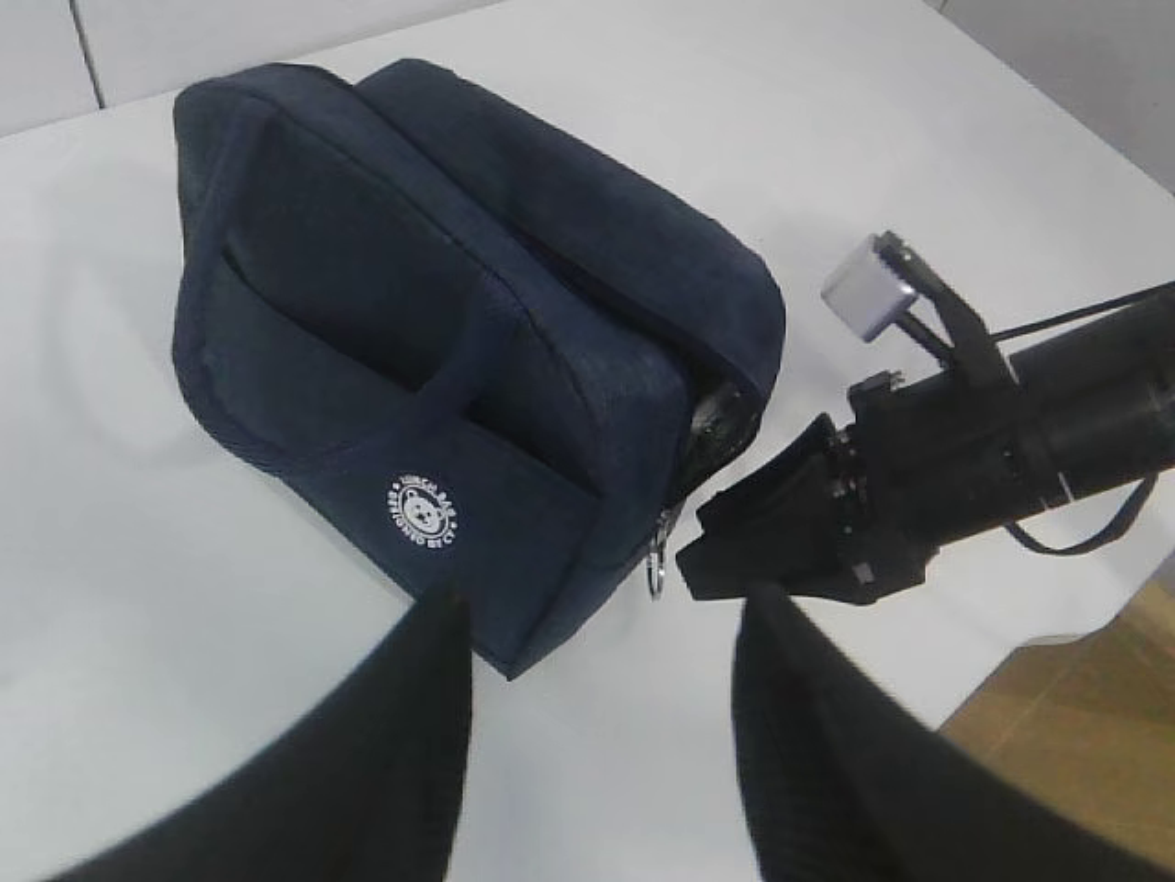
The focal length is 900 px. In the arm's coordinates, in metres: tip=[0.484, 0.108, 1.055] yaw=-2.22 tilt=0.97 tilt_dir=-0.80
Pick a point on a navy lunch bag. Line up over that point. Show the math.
Navy lunch bag: at (423, 313)
Spot straight below the gripper: below the image
Error right in the image: about -0.031 m
Error up in the image: about 0.157 m
Image right, in the arm's axes = (cos(yaw), sin(yaw)) = (cos(-2.22), sin(-2.22)) = (-0.605, -0.797)
Image up, in the arm's axes = (-sin(yaw), cos(yaw)) = (0.797, -0.605)
Move = error right * image right + error up * image up = -0.031 * (-0.605, -0.797) + 0.157 * (0.797, -0.605) = (0.144, -0.070) m
New position = tip + move = (0.484, 0.108) + (0.144, -0.070) = (0.628, 0.038) m
Distance to move = sqrt(0.144^2 + (-0.070)^2) = 0.160 m
Lined up before the move (within 0.02 m)? 0.160 >= 0.02, so no
